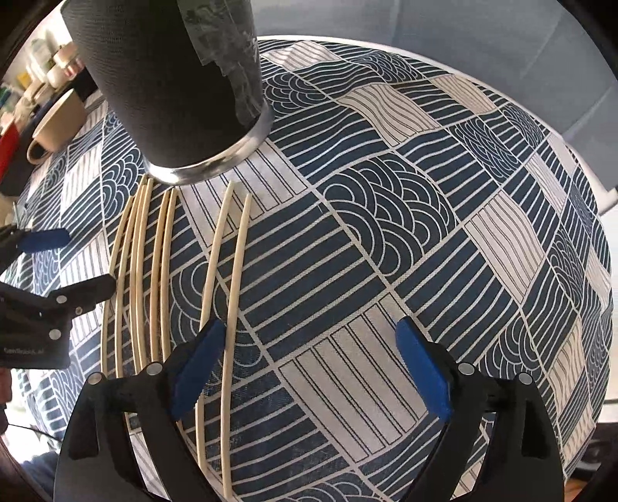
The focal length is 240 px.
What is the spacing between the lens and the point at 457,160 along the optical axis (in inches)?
6.05

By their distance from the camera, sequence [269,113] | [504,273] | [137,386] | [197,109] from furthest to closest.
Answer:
[269,113] → [504,273] → [197,109] → [137,386]

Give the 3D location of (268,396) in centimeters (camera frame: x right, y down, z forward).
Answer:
(-2.0, 7.1, 10.4)

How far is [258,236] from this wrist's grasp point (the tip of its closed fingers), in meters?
0.056

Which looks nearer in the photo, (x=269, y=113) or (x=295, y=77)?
(x=269, y=113)

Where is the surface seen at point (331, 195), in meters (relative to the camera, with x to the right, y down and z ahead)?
(0.014, -0.037, 0.140)

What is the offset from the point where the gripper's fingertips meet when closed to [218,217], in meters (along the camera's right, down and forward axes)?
(-0.056, -0.060, 0.007)

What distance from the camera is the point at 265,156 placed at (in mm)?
152

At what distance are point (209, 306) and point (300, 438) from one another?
0.086m

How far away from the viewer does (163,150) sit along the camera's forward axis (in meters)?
0.122

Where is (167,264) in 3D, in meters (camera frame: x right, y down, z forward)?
(-0.085, 0.005, 0.125)

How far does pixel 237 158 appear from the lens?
0.149m

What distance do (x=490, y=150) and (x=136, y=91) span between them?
278mm

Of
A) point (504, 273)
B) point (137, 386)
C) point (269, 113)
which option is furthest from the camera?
point (269, 113)

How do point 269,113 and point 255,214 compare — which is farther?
point 269,113

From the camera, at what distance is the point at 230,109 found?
0.116 meters

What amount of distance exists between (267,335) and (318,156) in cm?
11.7

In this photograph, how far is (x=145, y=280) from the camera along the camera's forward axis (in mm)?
123

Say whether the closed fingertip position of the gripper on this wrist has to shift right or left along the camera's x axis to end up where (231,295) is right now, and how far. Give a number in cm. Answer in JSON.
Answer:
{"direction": "left", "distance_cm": 4.2}

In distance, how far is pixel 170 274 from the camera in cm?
12.5

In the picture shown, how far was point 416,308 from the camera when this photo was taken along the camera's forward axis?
0.387 ft

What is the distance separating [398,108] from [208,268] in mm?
200

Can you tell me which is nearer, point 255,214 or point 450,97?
point 255,214

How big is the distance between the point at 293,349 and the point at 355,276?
0.050 m

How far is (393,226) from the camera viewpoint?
0.134 meters

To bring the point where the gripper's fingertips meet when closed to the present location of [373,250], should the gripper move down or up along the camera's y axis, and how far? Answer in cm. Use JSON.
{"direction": "up", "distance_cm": 4.0}

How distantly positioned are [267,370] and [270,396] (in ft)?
0.046
